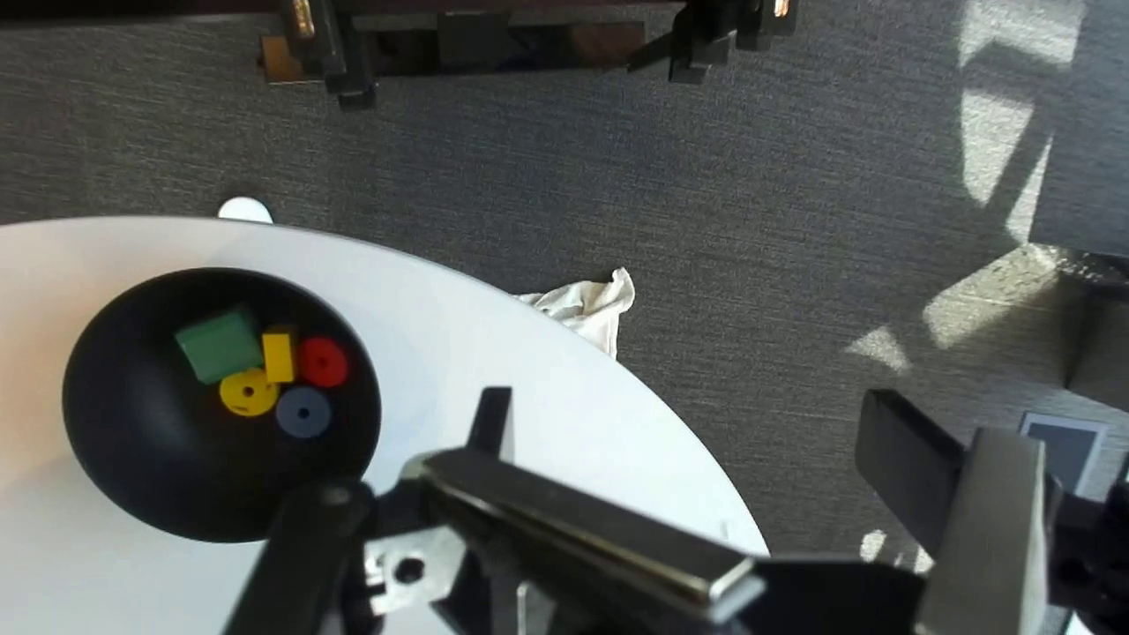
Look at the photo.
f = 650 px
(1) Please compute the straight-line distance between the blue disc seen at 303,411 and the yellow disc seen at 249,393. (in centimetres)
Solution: 3.6 centimetres
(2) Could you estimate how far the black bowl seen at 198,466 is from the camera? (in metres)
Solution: 0.416 metres
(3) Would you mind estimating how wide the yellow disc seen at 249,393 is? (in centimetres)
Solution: 3.6 centimetres
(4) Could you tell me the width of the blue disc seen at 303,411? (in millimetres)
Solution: 35 millimetres
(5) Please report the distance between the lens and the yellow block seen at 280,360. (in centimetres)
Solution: 40.5 centimetres
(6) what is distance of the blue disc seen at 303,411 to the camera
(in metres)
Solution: 0.437 metres
